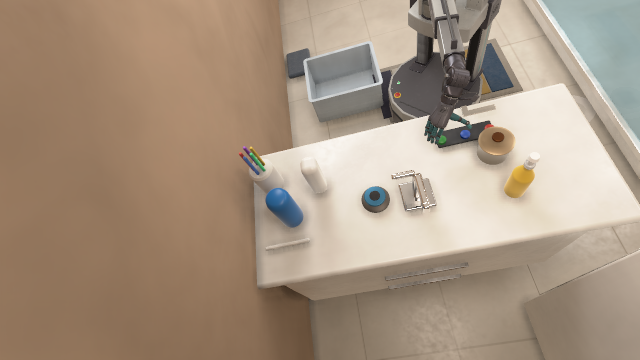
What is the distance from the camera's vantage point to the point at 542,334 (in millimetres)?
1689

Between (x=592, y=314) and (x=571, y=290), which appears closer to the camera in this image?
(x=592, y=314)

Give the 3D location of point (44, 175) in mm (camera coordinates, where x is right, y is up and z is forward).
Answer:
(-489, 8, 605)

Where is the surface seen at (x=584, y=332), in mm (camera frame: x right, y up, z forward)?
(994, -573, 1282)

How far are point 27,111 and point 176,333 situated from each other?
588 millimetres

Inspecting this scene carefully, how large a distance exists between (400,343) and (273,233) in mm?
1038

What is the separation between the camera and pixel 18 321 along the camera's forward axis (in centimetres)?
51.3

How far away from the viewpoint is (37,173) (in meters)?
0.593

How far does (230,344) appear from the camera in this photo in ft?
3.609

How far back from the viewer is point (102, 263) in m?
0.684

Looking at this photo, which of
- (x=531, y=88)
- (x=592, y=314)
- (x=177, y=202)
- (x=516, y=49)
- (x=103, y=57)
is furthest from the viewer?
(x=516, y=49)

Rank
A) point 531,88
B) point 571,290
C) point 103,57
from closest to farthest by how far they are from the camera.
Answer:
point 103,57
point 571,290
point 531,88

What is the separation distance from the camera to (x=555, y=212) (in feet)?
4.143

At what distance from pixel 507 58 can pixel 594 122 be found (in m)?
0.755

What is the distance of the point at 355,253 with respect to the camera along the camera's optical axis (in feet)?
4.503

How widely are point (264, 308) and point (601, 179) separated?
55.32 inches

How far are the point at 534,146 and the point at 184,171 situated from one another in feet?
4.407

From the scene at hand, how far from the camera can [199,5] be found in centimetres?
146.8

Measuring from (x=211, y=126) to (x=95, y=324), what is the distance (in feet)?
2.729

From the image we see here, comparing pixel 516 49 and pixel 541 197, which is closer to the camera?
pixel 541 197

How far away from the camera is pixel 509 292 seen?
1.902 meters

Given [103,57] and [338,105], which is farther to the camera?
[338,105]

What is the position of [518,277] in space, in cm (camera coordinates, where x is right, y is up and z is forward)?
(112.0, -55.0, 192.4)
